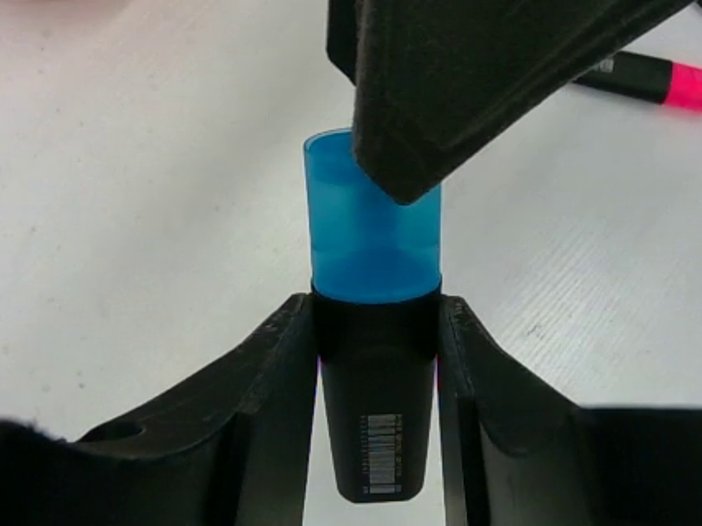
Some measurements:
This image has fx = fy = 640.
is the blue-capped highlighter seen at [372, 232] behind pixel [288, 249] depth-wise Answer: No.
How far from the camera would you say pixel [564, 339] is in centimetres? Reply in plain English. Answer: Depth: 35.7cm.
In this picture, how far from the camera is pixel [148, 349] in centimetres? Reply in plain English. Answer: Around 35.8cm.
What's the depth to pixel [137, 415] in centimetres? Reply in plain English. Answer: Estimated at 8.4cm.
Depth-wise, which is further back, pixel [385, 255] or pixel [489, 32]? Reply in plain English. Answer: Pixel [385, 255].
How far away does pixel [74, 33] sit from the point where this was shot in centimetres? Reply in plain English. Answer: Maybe 37.5cm.
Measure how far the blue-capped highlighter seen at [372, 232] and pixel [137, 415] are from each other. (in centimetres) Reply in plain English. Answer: Roughly 5.4cm in a straight line.
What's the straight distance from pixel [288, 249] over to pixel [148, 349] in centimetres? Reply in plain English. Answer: Close to 9.2cm.
